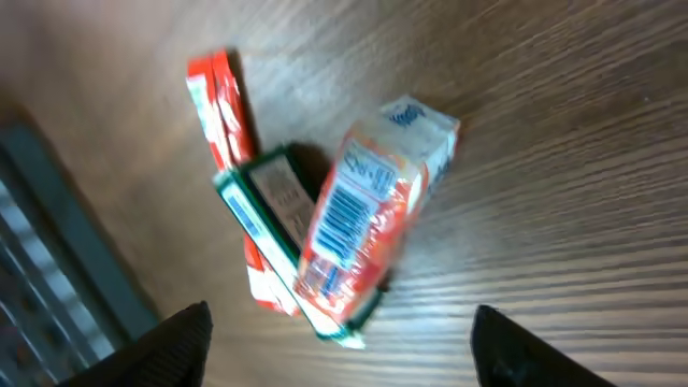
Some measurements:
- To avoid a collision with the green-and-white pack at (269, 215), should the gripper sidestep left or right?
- right
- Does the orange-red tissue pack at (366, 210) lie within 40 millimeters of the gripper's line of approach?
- yes
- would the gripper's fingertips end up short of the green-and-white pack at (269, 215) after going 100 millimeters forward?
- no
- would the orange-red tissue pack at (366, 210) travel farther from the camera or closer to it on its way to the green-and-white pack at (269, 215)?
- farther
